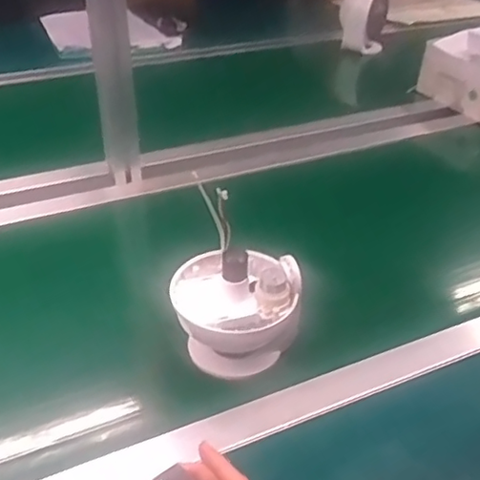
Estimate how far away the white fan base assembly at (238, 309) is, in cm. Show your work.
Endpoints: (235, 245), (235, 379)
Physical span: about 12.9 cm
Span in the image = 379 - 245 = 134 px
Focal length: about 600 px
Distance from the camera = focal length * physical span / span in the image = 600 * 12.9 / 134 = 57.8 cm
